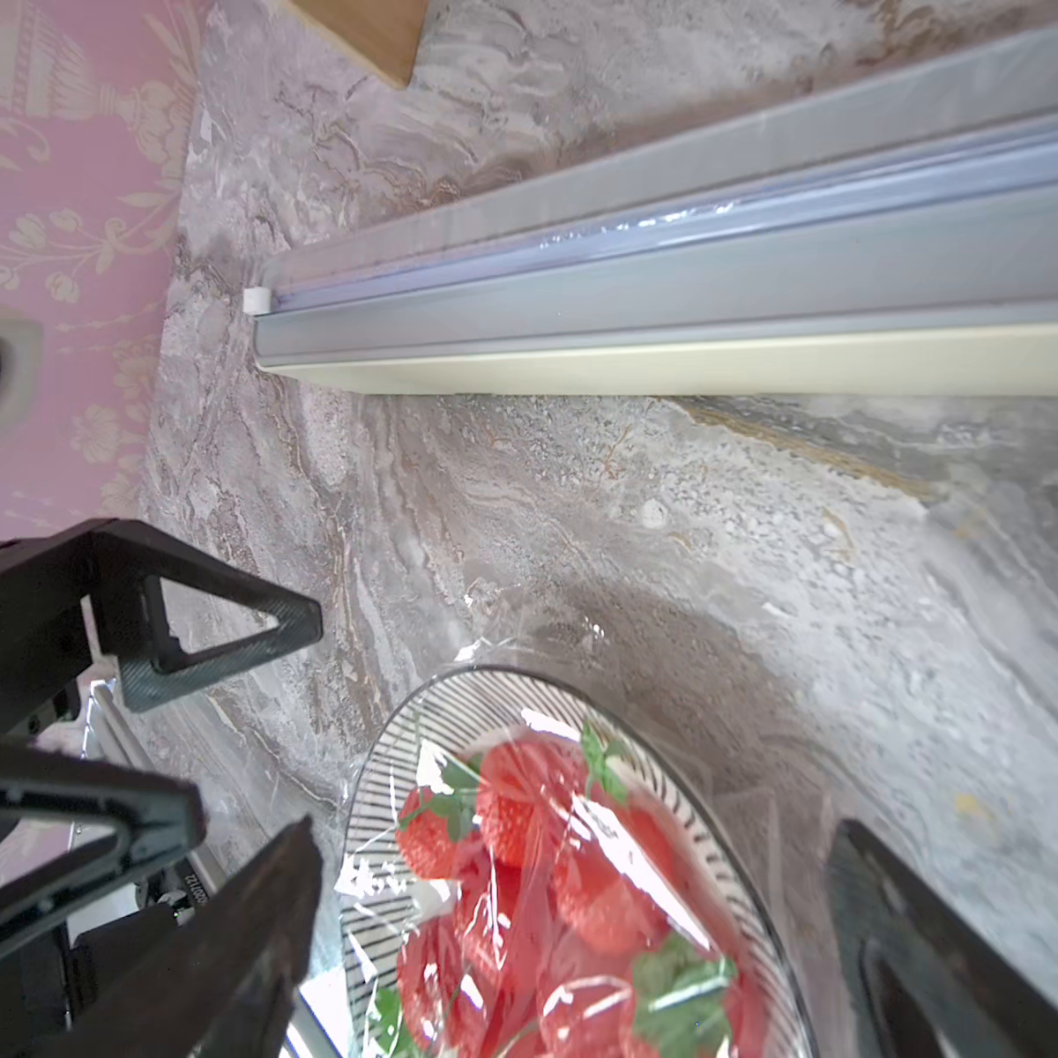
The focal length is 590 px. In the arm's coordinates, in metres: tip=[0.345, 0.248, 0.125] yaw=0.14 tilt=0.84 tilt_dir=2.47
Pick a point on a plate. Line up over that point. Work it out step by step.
Plate: pixel (472, 703)
Where the gripper would land: (791, 730)
Gap right in the picture ≈ -0.101 m
Gap up in the picture ≈ 0.002 m
Picture right, in the arm's axes = (cos(yaw), sin(yaw)) = (cos(0.14), sin(0.14)) = (0.990, 0.140)
Picture up, in the arm's axes = (-sin(yaw), cos(yaw)) = (-0.140, 0.990)
Move = gap right * picture right + gap up * picture up = -0.101 * (0.990, 0.140) + 0.002 * (-0.140, 0.990) = (-0.100, -0.012) m
Goal = tip + move = (0.345, 0.248) + (-0.100, -0.012) = (0.245, 0.236) m
Distance to move = sqrt((-0.100)^2 + (-0.012)^2) = 0.101 m
Lined up before moving (within 0.02 m)? 0.101 >= 0.02, so no
